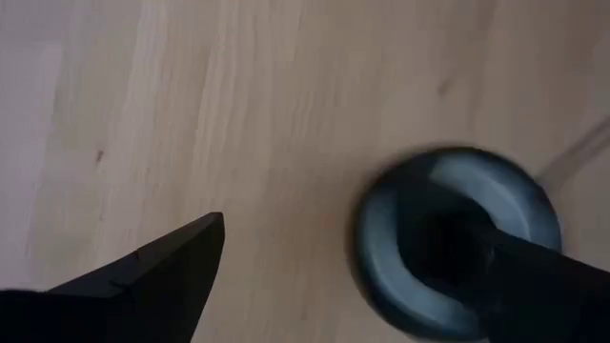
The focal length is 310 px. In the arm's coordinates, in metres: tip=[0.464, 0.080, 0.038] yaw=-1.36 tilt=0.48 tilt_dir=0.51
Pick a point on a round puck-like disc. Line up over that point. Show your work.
Round puck-like disc: at (457, 237)
Where the gripper would land: (340, 224)
Offset right in the picture ≈ 0.039 m
Offset up in the picture ≈ -0.002 m
Picture right, in the arm's axes = (cos(yaw), sin(yaw)) = (cos(-1.36), sin(-1.36)) = (0.209, -0.978)
Picture up, in the arm's axes = (-sin(yaw), cos(yaw)) = (0.978, 0.209)
Move = offset right × picture right + offset up × picture up = 0.039 × (0.209, -0.978) + (-0.002) × (0.978, 0.209) = (0.006, -0.039) m
Goal = tip + move = (0.464, 0.080) + (0.006, -0.039) = (0.470, 0.041) m
Distance to move = √(0.006² + (-0.039)²) = 0.039 m
Lined up before moving (within 0.02 m)? 0.039 ≥ 0.02, so no
